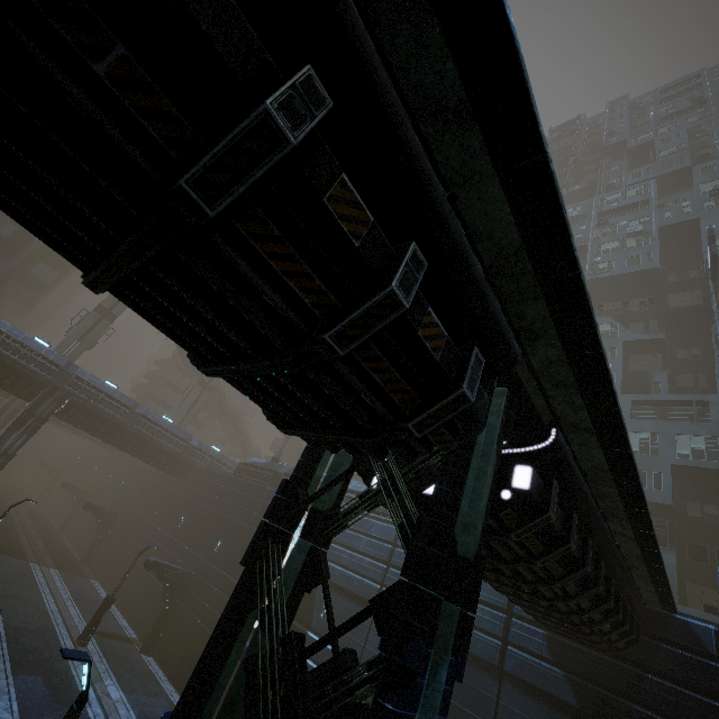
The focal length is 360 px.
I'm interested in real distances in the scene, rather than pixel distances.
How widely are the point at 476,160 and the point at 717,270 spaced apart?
37827mm

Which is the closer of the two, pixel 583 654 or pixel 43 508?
pixel 583 654

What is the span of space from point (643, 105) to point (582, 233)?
34.2 m

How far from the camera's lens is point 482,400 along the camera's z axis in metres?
3.98

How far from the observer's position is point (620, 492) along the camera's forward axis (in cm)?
685

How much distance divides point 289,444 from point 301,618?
3443 cm

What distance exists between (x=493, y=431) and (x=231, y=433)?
54396 millimetres

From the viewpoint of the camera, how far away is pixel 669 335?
3484cm

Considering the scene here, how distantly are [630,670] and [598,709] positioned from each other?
1593mm

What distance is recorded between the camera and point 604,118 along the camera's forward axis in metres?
57.0

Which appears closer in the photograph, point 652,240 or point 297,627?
point 297,627

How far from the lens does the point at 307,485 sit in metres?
5.81

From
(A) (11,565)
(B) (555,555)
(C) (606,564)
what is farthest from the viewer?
(A) (11,565)

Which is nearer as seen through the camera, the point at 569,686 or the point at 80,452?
the point at 569,686

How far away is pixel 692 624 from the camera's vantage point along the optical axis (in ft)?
37.1

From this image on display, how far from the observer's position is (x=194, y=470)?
3491 cm

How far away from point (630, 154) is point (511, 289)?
63.6 m

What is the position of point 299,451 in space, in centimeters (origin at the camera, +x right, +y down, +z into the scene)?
(-848, 1293, 5075)

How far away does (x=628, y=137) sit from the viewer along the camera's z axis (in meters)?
52.5

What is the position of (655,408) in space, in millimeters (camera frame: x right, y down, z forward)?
(24330, 4017, 29547)

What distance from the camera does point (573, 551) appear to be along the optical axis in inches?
254

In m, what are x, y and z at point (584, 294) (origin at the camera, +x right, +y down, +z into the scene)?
(2.35, -0.67, 3.75)

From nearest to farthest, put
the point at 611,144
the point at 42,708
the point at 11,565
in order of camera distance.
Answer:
the point at 42,708, the point at 11,565, the point at 611,144
